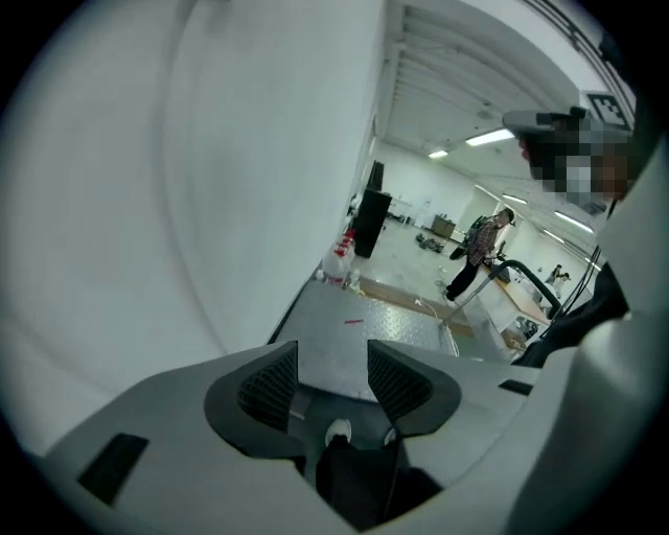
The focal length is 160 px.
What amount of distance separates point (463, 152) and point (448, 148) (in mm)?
434

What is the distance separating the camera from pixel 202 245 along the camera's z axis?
0.248 metres

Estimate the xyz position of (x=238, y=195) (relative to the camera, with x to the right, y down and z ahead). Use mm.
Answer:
(-206, -155, 297)

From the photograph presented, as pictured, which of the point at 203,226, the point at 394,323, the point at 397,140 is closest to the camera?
the point at 203,226

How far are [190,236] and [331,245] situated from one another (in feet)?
5.447

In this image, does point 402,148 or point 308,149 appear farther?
point 402,148

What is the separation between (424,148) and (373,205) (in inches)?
165.22

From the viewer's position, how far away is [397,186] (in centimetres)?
524.1

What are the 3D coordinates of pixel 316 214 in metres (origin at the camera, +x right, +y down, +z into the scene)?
(-0.103, -0.309, 0.904)

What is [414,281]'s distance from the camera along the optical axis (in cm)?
244.8

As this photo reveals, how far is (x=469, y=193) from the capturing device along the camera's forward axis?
456.5cm

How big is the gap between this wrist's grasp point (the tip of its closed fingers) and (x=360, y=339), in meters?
0.817

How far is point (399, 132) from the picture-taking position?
3692 mm

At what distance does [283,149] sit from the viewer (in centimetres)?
37.4

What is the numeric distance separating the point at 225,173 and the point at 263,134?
0.456 ft

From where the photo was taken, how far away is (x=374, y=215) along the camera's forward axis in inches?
89.71

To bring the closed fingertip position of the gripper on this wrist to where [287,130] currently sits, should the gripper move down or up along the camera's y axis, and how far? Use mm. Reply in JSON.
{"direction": "up", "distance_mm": 429}

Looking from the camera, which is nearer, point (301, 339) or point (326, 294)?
point (301, 339)

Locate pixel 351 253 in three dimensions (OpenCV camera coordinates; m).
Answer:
(0.208, -0.157, 1.797)

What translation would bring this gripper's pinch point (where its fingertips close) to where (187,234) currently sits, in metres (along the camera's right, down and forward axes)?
(-0.255, -0.109, 0.099)

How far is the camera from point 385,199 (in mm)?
2110

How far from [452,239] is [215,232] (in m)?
7.516

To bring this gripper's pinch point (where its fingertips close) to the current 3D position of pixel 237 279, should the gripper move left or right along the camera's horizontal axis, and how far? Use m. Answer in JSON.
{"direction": "left", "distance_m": 0.275}

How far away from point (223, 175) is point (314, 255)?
0.955m

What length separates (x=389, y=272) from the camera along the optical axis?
2.500m

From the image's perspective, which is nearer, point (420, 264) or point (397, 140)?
point (420, 264)

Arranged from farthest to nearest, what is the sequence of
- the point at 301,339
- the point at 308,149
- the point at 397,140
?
1. the point at 397,140
2. the point at 301,339
3. the point at 308,149
